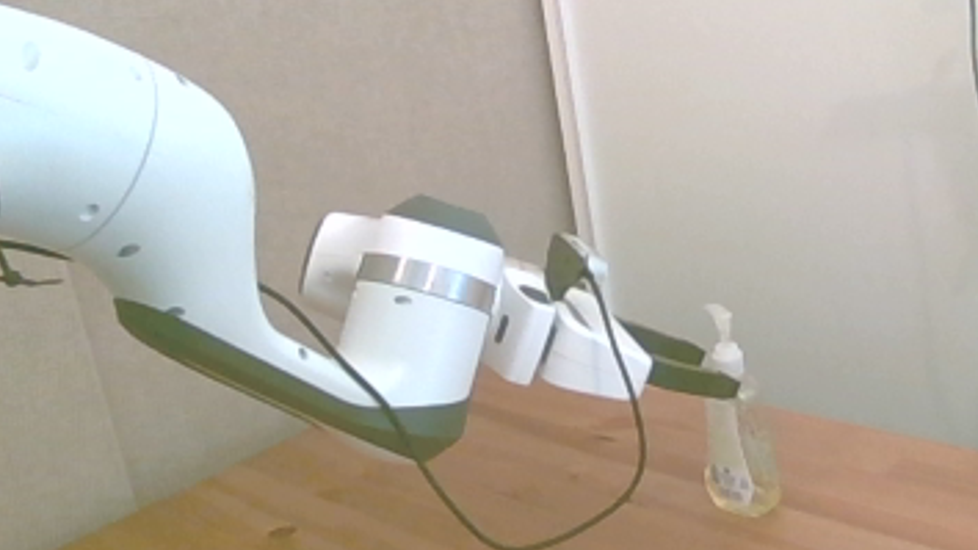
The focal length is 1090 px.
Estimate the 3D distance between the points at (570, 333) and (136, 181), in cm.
34.1
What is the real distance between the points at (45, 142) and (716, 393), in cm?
53.7
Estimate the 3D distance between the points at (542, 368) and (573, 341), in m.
0.034
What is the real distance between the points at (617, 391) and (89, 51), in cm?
42.4
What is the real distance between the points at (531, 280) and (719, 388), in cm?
17.9
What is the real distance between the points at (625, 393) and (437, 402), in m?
0.152
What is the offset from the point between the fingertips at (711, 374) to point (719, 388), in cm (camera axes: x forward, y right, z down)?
-4.9, 0.4, 0.5
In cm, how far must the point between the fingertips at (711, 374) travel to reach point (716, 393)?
5.0
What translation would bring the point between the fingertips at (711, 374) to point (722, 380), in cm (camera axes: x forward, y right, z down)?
-5.0, 0.6, -0.2
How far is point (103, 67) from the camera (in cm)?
53.7
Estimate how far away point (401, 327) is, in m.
0.715
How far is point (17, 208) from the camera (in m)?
0.518
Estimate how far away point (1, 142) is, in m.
0.495
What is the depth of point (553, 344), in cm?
80.5
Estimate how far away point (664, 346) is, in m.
0.961
